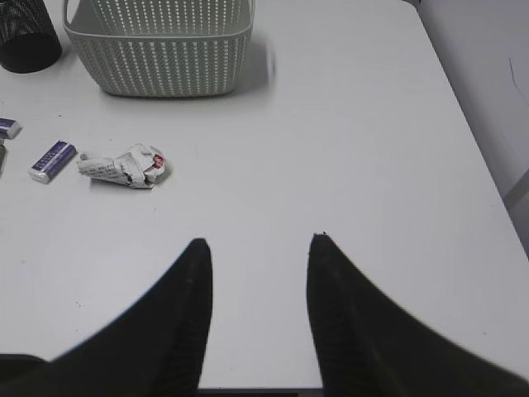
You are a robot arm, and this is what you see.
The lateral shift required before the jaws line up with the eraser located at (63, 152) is 20 cm left.
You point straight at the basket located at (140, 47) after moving 12 cm left and 3 cm up.
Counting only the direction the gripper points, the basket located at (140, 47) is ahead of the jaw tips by 35 cm.
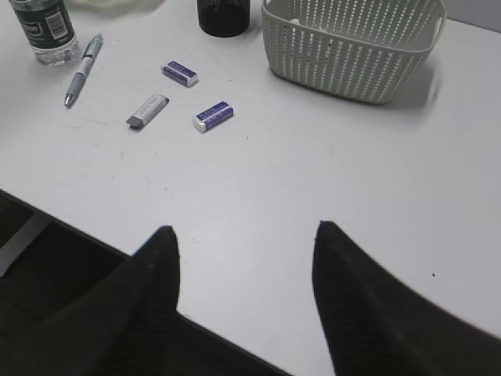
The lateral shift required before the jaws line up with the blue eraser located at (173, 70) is 9 cm left.
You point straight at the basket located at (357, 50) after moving 12 cm right and 2 cm up.
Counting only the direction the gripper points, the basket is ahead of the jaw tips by 33 cm.
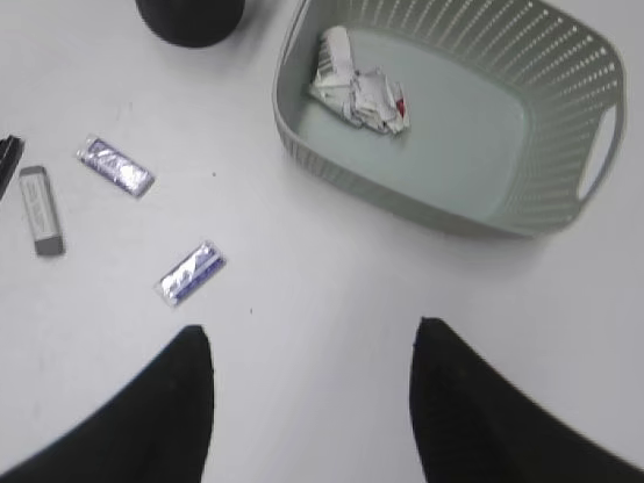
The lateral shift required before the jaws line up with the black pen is 20 cm left.
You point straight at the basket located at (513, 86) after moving 16 cm right and 0 cm up.
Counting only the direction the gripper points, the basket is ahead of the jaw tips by 35 cm.
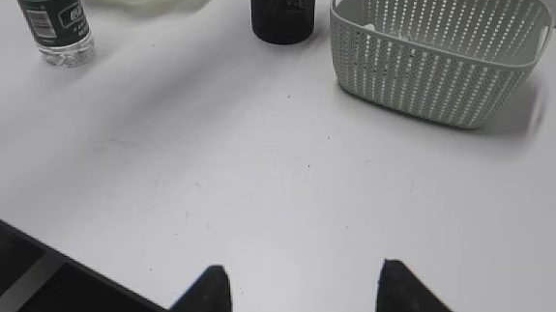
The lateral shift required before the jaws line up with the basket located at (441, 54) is 13 cm right.
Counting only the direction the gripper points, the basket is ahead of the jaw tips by 33 cm.
